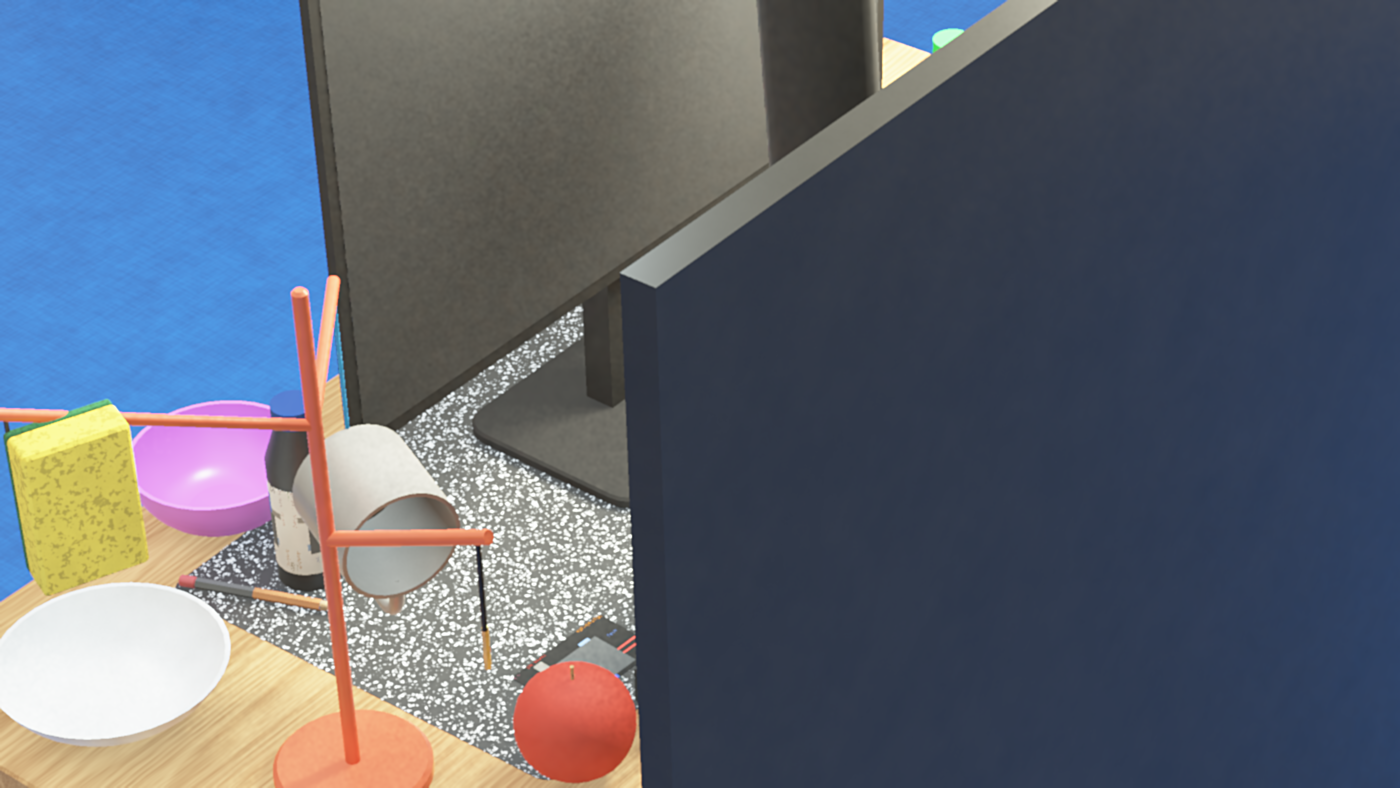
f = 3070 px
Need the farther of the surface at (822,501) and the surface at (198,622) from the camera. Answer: surface at (198,622)
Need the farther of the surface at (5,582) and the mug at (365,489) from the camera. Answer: surface at (5,582)
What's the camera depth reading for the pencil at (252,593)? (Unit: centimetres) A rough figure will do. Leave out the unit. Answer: 210
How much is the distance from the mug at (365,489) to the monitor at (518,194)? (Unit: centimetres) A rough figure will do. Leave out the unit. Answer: 25
